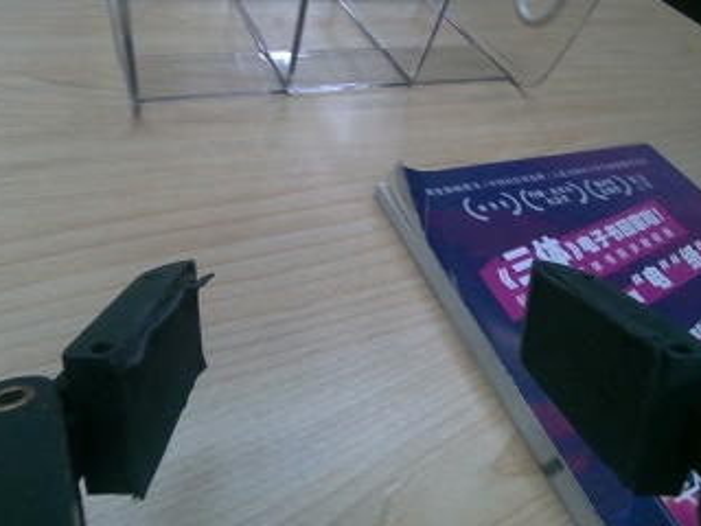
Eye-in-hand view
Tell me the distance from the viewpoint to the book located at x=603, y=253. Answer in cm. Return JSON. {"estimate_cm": 22.1}
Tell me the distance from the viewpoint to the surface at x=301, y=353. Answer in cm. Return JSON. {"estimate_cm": 16.4}
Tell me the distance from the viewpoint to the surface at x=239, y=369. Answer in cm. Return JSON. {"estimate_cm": 15.4}
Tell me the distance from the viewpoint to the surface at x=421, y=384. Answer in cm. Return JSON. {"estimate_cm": 16.9}
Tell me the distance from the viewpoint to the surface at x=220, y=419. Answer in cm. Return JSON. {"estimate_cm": 14.3}
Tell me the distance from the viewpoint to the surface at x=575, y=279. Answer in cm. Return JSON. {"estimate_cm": 9.1}
